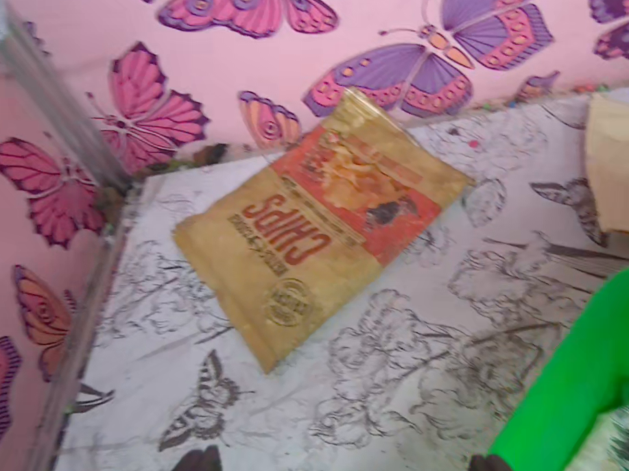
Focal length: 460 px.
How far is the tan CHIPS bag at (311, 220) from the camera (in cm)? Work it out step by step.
True size ≈ 28.1 cm
Edges: (219, 302), (408, 136)
Size in pixels = √((408 - 219)² + (302 - 136)²) = 252 px
Depth = focal length × true size / size in pixels = 460 × 28.1 / 252 = 51.3 cm
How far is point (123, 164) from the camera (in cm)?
63.8
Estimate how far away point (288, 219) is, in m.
0.512
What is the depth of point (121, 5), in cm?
48.9
